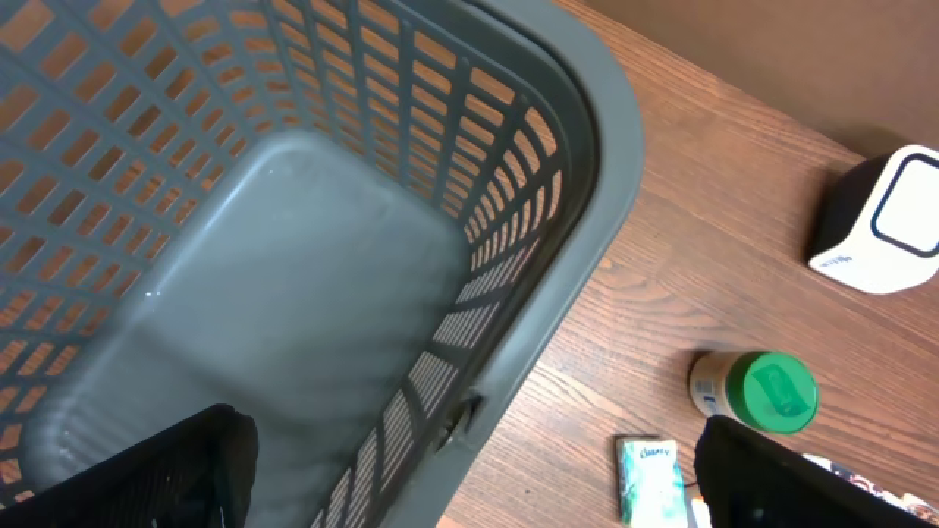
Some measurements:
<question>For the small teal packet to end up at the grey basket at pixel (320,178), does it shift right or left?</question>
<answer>Left.</answer>
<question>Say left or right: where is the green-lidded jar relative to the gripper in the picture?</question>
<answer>Right.</answer>
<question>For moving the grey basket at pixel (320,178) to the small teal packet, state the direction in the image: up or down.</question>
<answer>Down.</answer>
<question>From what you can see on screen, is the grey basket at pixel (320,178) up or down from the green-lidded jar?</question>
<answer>Up.</answer>
